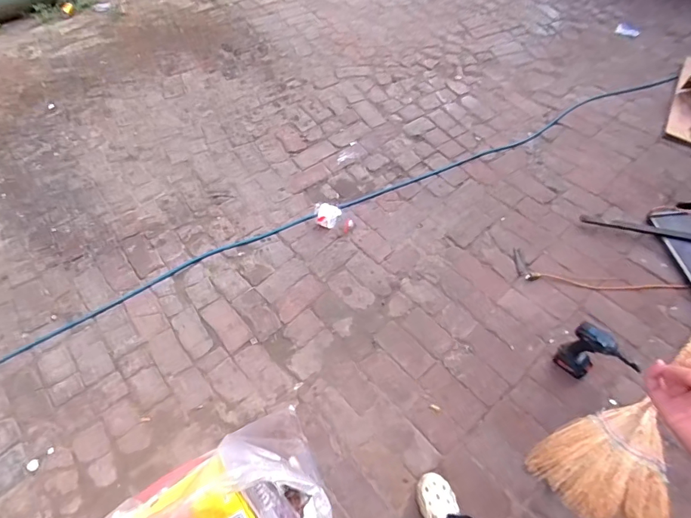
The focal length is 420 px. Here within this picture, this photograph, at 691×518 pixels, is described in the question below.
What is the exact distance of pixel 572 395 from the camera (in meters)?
1.46

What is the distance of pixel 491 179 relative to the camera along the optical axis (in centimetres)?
197.0

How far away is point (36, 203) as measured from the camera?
77.24 inches

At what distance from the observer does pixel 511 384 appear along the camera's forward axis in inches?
59.38

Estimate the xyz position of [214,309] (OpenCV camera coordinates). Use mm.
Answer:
(-530, 204, 1693)

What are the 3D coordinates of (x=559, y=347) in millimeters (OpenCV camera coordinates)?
(777, 322, 1521)

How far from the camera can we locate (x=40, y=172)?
2.06m

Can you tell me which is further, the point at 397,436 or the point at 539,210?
the point at 539,210

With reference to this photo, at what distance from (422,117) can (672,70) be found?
4.318 ft

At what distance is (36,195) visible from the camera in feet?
6.53

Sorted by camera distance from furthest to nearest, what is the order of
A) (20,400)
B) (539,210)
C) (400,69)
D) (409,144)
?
(400,69), (409,144), (539,210), (20,400)

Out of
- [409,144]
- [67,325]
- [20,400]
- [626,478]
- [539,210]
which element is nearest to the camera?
[626,478]

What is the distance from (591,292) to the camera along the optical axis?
1648 millimetres

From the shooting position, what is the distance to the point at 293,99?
2.31m

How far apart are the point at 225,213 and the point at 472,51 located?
169.6 cm

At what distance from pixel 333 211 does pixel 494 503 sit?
1.23m

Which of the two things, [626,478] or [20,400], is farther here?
[20,400]

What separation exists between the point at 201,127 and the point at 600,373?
2.13 meters

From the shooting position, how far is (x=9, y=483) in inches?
54.84

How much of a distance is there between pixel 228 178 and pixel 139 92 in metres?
0.86

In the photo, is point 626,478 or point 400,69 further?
point 400,69

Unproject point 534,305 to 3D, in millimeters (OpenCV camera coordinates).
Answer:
(744, 184, 1645)

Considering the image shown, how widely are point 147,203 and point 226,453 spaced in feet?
5.70
